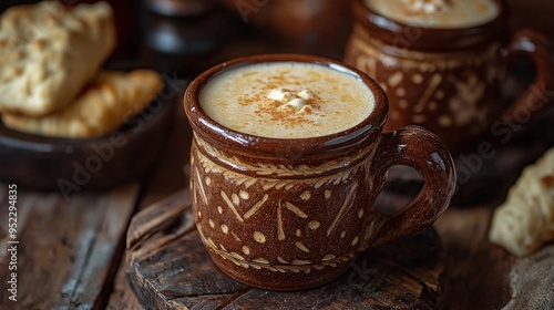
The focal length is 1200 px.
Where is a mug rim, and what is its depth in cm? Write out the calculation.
Pixel: (276, 142)
Edges: (183, 104), (387, 113)
Size in the image = sqrt((387 - 183)^2 + (113 - 104)^2) = 204 px
Physical size ≈ 8.8 cm
Distance = focal length * physical size / size in the image = 1200 * 8.8 / 204 = 51.8 cm
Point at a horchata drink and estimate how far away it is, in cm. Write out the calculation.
Pixel: (286, 100)
Edges: (199, 97), (372, 100)
Size in the image = sqrt((372 - 199)^2 + (100 - 97)^2) = 173 px
Physical size ≈ 7.9 cm
Distance = focal length * physical size / size in the image = 1200 * 7.9 / 173 = 54.8 cm
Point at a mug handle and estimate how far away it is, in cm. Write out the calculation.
Pixel: (432, 175)
Edges: (408, 235), (420, 127)
Size in the image = sqrt((420 - 408)^2 + (235 - 127)^2) = 109 px
Physical size ≈ 4.9 cm
Distance = focal length * physical size / size in the image = 1200 * 4.9 / 109 = 53.9 cm
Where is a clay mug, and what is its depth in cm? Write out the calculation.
Pixel: (306, 189)
Edges: (193, 194), (454, 178)
Size in the image = sqrt((454 - 193)^2 + (194 - 178)^2) = 261 px
Physical size ≈ 11.7 cm
Distance = focal length * physical size / size in the image = 1200 * 11.7 / 261 = 53.8 cm
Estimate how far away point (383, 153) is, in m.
0.541
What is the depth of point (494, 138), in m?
0.704
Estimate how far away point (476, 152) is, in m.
0.693
